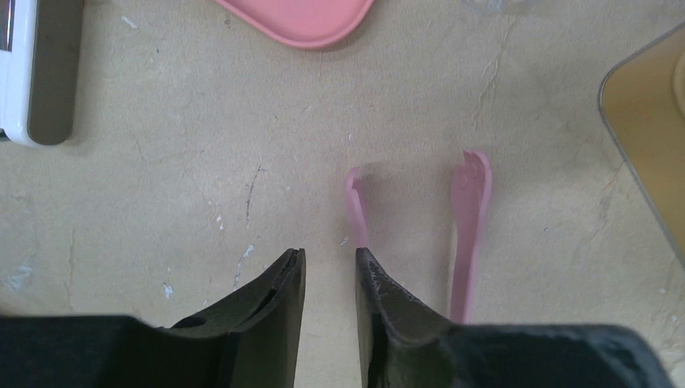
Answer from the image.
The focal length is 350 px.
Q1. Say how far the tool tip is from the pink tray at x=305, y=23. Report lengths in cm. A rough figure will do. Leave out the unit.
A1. 12

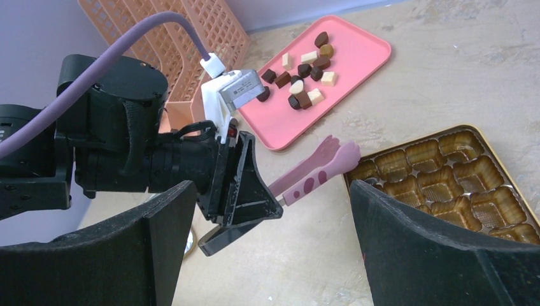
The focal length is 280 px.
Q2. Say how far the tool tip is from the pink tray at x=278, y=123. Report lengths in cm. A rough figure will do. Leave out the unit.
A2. 42

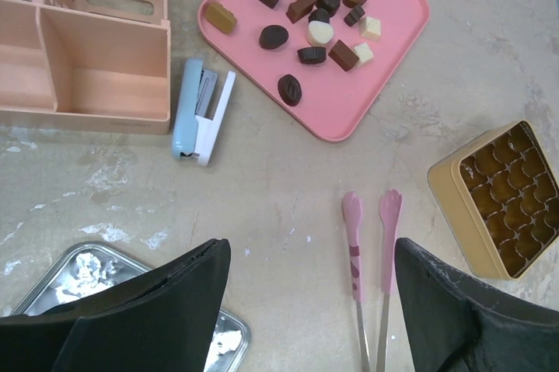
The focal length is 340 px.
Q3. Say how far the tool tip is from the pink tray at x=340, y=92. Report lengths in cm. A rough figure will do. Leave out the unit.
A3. 32

